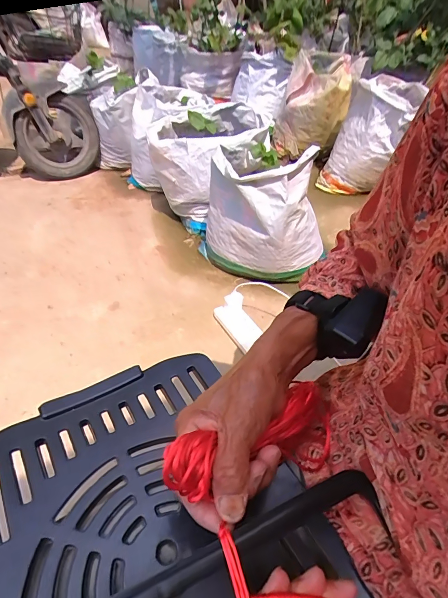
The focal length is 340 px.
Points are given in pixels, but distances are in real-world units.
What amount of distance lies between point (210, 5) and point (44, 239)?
1822 millimetres

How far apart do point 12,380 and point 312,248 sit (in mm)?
939

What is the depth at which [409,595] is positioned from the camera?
231 mm

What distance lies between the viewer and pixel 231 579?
204 mm

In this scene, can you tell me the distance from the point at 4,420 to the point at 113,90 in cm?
168.8

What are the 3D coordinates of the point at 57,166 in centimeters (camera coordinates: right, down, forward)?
(-88.7, -70.9, 183.9)

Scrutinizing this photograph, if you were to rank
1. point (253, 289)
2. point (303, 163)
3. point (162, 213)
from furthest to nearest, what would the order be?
point (162, 213)
point (253, 289)
point (303, 163)

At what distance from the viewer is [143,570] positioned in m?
0.25

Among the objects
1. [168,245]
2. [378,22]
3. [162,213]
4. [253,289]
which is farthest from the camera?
[378,22]

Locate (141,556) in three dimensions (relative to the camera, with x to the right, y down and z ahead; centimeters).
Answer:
(-6.1, 19.1, 25.5)

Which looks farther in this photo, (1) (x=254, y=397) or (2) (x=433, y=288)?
(1) (x=254, y=397)

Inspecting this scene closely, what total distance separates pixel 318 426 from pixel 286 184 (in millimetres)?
737

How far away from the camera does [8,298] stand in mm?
1143

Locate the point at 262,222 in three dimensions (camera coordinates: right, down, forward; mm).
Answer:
(111, -218, 986)

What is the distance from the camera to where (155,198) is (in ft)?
5.38

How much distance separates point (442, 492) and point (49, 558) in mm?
266

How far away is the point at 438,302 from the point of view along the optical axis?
0.20 metres

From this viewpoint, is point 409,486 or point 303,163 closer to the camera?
point 409,486

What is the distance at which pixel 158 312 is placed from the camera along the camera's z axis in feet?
3.59

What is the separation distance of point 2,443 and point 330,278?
1.100 ft

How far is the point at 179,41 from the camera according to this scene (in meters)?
2.21

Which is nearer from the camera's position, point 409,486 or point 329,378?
point 409,486

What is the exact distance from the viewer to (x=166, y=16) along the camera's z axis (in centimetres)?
224.3
